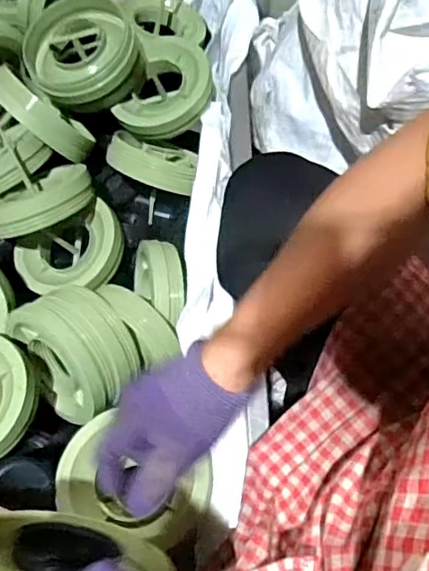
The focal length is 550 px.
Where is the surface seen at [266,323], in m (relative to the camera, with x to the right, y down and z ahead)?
(0.033, 0.025, 0.351)

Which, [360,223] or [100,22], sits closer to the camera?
[360,223]

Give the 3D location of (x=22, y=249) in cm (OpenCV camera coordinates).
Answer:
(-23.2, -4.2, 67.9)

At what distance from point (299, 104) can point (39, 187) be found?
1.118 ft

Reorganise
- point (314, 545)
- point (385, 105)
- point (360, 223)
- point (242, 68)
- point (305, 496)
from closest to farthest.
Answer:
1. point (360, 223)
2. point (314, 545)
3. point (305, 496)
4. point (385, 105)
5. point (242, 68)

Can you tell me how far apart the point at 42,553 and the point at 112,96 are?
21.45 inches

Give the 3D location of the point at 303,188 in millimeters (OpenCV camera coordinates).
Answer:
(78, -84, 492)

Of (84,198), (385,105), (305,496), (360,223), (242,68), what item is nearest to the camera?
(360,223)

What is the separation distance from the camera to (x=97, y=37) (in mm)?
678

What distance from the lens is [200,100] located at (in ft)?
2.25

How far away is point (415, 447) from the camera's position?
0.30 metres

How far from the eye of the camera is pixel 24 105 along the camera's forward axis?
0.62 meters

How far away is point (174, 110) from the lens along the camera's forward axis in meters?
0.69

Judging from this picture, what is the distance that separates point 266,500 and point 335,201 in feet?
0.84

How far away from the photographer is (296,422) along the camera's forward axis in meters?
0.46

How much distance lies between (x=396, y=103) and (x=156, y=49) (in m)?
0.34

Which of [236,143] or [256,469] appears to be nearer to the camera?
[256,469]

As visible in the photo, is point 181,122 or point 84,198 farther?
point 181,122

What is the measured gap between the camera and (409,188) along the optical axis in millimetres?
333

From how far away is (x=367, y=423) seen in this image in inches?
17.16

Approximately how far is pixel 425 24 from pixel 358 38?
0.10m

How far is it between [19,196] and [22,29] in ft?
0.75

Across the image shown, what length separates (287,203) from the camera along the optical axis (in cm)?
48.8
